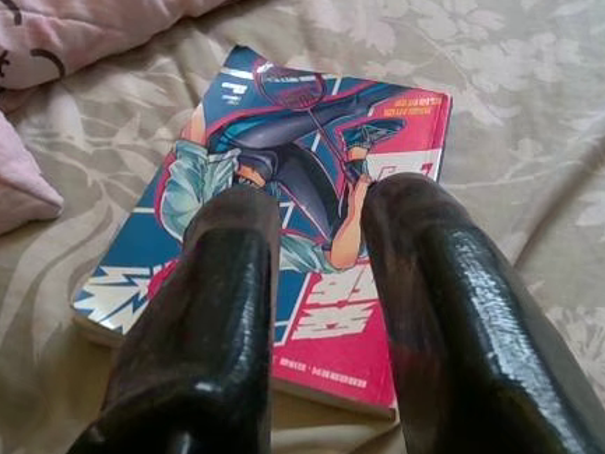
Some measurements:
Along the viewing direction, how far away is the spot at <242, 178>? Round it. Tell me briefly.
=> Maybe 30cm.
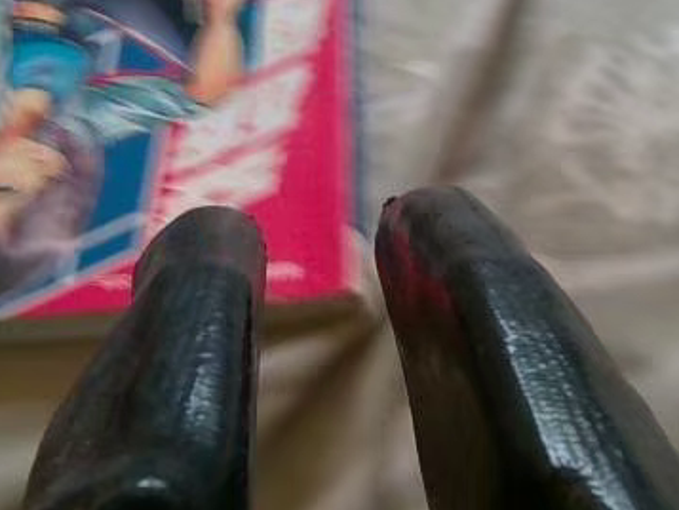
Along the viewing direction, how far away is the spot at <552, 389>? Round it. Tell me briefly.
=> Maybe 6cm.
